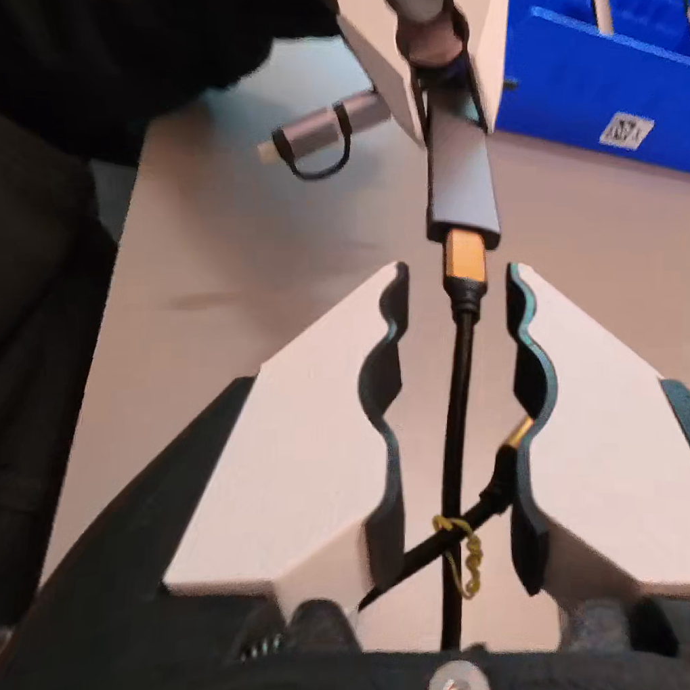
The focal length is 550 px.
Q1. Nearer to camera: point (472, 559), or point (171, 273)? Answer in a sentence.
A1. Checking point (472, 559) against point (171, 273), the one with less depth is point (472, 559).

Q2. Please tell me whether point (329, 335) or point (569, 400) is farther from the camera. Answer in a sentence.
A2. In terms of distance to the camera, between point (329, 335) and point (569, 400) the larger belongs to point (329, 335).

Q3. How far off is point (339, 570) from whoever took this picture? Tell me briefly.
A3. The camera depth at point (339, 570) is 7.2 centimetres.

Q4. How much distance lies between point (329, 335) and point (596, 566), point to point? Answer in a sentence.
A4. The vector from point (329, 335) to point (596, 566) has a length of 6.1 centimetres.

